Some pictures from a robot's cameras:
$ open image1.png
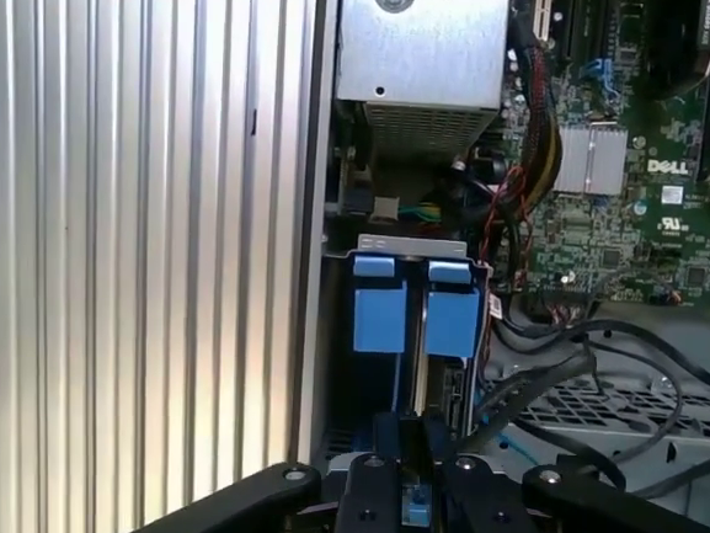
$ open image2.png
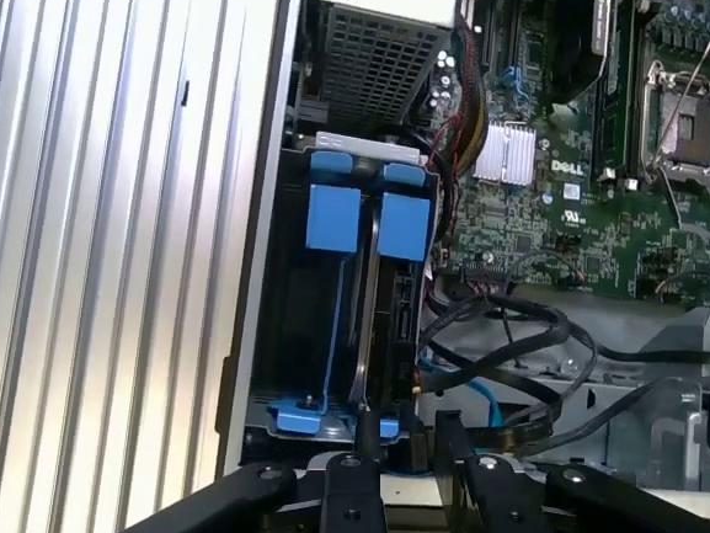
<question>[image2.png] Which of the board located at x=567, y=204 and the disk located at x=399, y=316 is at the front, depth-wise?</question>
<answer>the disk</answer>
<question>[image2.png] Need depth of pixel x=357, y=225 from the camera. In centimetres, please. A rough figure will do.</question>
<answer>roughly 20 cm</answer>
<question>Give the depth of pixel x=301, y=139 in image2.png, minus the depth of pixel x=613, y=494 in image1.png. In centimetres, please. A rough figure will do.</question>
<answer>12 cm</answer>
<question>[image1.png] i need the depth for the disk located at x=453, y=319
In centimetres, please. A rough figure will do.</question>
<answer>roughly 20 cm</answer>
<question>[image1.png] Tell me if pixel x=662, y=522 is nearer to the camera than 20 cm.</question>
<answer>yes</answer>
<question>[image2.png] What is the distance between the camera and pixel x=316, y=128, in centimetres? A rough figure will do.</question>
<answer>roughly 22 cm</answer>
